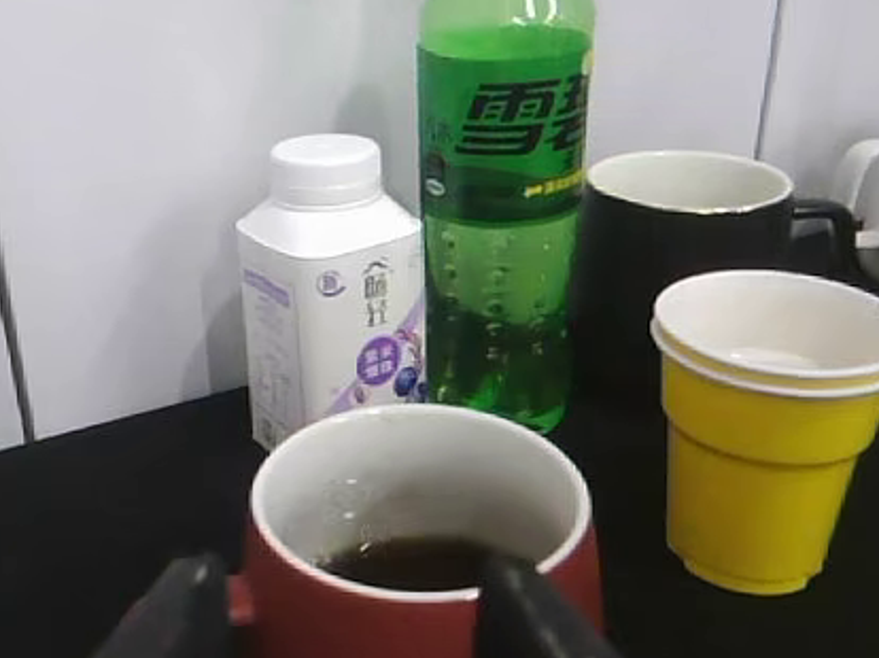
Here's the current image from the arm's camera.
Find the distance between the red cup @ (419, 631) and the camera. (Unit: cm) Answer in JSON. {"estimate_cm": 21.4}
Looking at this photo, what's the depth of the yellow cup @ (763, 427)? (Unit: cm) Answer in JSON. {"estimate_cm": 30.0}
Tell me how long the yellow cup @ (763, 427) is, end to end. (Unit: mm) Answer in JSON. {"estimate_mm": 102}
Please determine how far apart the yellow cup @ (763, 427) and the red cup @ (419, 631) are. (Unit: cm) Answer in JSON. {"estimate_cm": 14.1}
